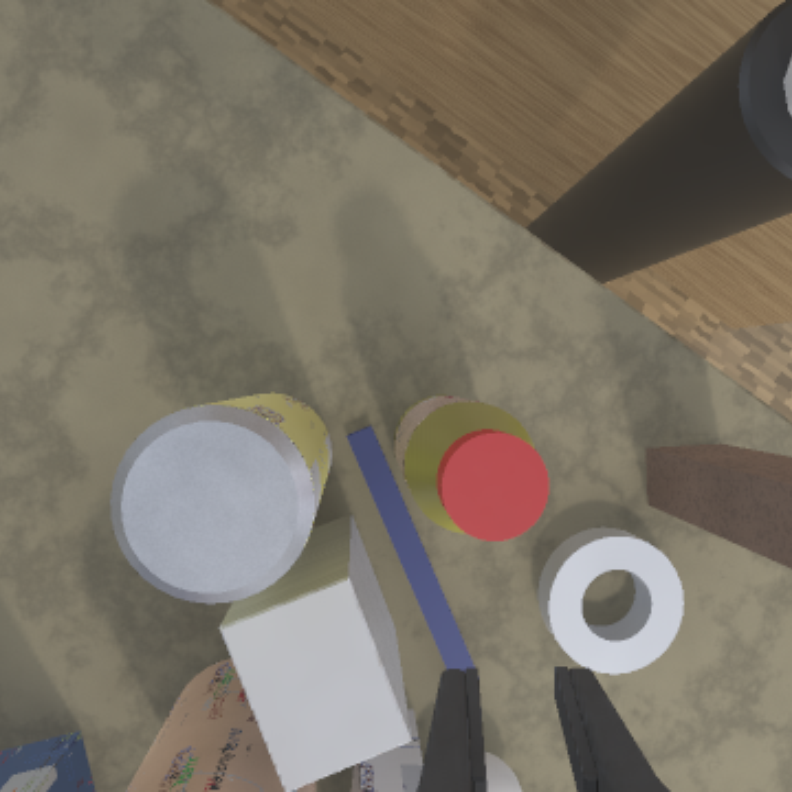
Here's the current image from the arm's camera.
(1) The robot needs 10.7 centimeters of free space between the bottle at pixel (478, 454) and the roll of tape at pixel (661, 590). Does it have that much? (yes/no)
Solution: No.
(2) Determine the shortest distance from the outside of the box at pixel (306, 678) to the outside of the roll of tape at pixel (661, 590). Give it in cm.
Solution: 6.7
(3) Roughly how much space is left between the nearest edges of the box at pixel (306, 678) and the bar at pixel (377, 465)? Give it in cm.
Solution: 1.2
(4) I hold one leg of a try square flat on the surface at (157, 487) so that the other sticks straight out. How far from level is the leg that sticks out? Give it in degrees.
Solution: 90
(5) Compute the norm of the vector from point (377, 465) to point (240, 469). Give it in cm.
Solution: 13.3
